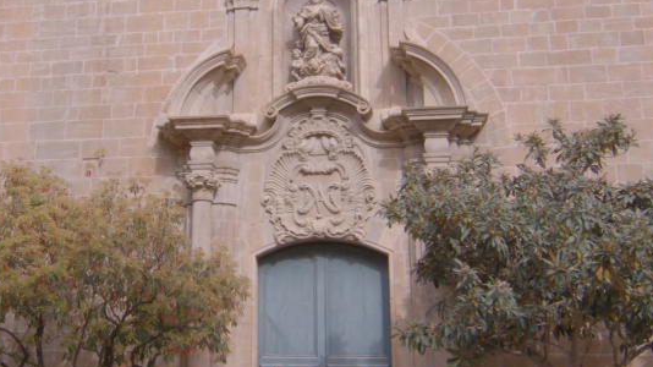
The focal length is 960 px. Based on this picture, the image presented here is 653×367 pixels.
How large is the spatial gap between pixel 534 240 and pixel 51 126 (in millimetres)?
6430

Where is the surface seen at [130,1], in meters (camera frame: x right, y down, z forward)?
(-2.57, -2.38, 12.32)

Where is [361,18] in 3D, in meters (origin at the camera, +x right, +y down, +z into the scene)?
(0.43, -2.04, 11.88)

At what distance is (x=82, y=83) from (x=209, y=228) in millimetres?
2682

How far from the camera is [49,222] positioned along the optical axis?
8.59 meters

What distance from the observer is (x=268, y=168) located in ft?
37.3

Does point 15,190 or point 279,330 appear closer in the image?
point 15,190

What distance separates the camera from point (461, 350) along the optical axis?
8.57 m

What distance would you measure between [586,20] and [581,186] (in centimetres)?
358

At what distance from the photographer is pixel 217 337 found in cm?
909

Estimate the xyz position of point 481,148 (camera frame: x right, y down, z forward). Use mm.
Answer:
(1787, -409, 11304)

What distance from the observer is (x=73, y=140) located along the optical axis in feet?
38.7

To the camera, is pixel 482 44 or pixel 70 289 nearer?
pixel 70 289

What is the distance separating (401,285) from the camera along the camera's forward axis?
10.9 meters

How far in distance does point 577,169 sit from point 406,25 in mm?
3498

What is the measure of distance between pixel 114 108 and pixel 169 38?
1158 mm

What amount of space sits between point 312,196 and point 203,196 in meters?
1.27

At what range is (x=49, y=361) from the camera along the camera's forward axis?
1118cm

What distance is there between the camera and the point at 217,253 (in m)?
9.44

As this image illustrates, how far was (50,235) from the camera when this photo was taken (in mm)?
8495
